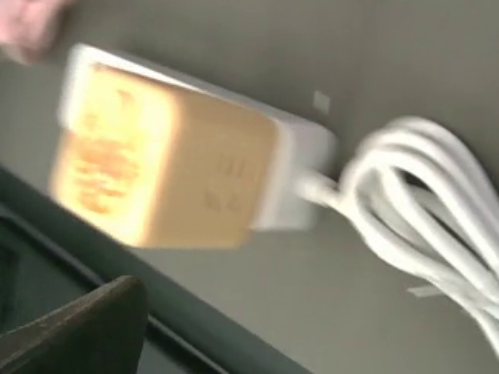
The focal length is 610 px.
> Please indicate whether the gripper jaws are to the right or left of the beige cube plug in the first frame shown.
right
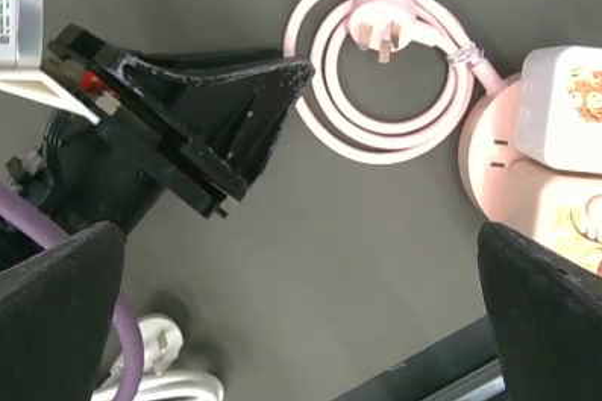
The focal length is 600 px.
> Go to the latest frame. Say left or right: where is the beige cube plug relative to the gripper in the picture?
right
